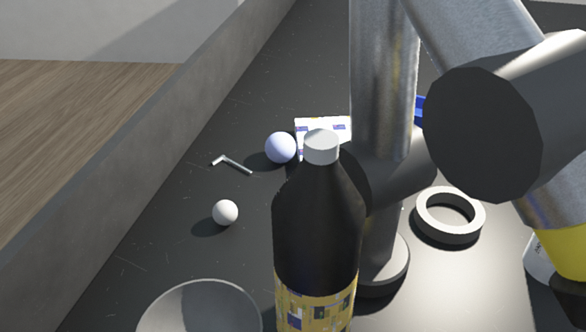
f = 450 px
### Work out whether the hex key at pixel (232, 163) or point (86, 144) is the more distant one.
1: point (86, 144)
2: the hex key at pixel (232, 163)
1

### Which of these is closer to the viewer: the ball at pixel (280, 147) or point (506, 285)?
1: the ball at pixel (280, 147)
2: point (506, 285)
2

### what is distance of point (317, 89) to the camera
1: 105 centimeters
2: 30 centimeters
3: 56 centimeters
1

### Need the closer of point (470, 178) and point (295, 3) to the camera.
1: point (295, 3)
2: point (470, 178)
2

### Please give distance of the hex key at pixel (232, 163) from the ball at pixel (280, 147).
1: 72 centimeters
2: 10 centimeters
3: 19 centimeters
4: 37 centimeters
2

